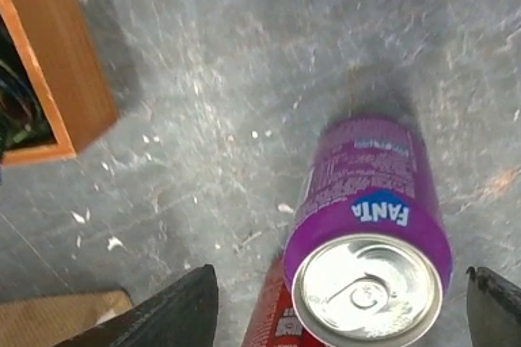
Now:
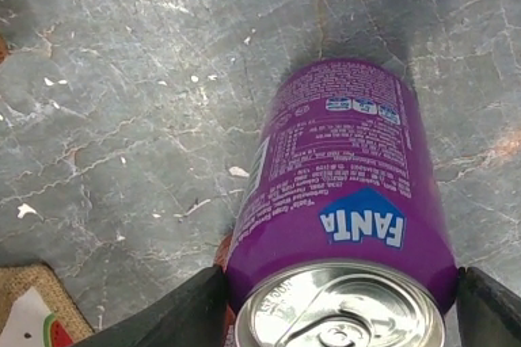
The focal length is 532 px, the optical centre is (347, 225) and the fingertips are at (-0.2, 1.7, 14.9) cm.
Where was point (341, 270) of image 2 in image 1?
[366, 243]
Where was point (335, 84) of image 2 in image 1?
[361, 132]
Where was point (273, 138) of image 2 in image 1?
[316, 169]
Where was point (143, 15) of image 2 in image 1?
[220, 89]
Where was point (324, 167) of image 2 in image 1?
[354, 178]
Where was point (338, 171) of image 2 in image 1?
[363, 180]
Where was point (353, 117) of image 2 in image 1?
[374, 150]
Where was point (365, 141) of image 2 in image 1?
[382, 164]
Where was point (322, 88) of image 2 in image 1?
[351, 135]
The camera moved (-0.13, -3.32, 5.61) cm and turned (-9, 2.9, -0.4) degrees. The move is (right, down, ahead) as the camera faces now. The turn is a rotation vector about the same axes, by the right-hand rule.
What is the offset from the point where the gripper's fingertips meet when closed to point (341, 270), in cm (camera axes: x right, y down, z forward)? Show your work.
Match in image 1: (366, 243)
Lens distortion: small
With the camera's turn undone = (366, 243) rotated by (9, -2.9, 0.4) degrees = (339, 159)
Disparity in y = 159 − 270 = -111 px
Pixels from centre = 159 − 225 = -66 px
Depth = (focal length × move down − pixels from centre × move ahead) / disparity = (532 × (-3.32) − (-66) × 5.61) / (-111) = (-1766.24 − (-370.26)) / (-111) = -1395.98 / (-111) = 12.6 cm
Right of the camera = (x − centre x) × depth / focal length = (341 − 347) × 12.6 / 532 = -0.1 cm
Down from the camera = (y − centre y) × depth / focal length = (270 − 225) × 12.6 / 532 = 1.1 cm
From the fingertips = (right, down, depth) − fingertips = (-0.1, 1.1, 12.6) − (-0.2, 1.7, 14.9) = (0.1, -0.6, -2.3) cm
Between the fingers? no
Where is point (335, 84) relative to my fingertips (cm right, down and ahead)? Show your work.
Match in image 1: (361, 132)
Lens distortion: small
With the camera's turn undone = (361, 132) rotated by (9, -2.9, 0.4) degrees = (335, 43)
Disparity in y = 43 − 84 = -41 px
Pixels from centre = 43 − 225 = -182 px
Depth = (focal length × move down − pixels from centre × move ahead) / disparity = (532 × (-3.32) − (-182) × 5.61) / (-41) = (-1766.24 − (-1021.02)) / (-41) = -745.22 / (-41) = 18.2 cm
Right of the camera = (x − centre x) × depth / focal length = (335 − 347) × 18.2 / 532 = -0.4 cm
Down from the camera = (y − centre y) × depth / focal length = (84 − 225) × 18.2 / 532 = -4.8 cm
From the fingertips = (right, down, depth) − fingertips = (-0.4, -4.8, 18.2) − (-0.2, 1.7, 14.9) = (-0.2, -6.5, 3.3) cm
Between the fingers? no
